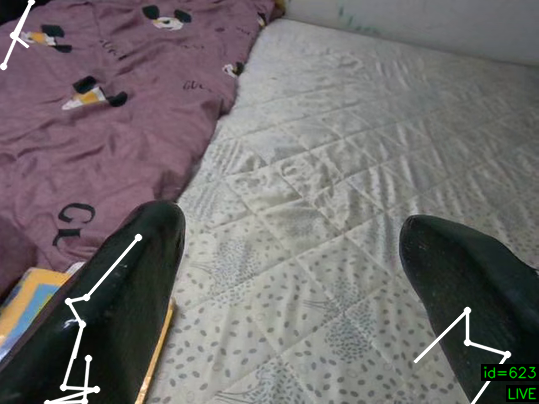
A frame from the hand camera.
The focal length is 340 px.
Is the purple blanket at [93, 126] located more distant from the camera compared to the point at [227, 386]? Yep.
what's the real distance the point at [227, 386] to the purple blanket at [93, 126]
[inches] 18.8
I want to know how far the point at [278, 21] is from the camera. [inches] 46.0
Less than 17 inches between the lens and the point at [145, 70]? Nope.
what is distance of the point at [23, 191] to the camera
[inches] 18.3
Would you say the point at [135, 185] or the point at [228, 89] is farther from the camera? point at [228, 89]
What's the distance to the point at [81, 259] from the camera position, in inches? 16.0
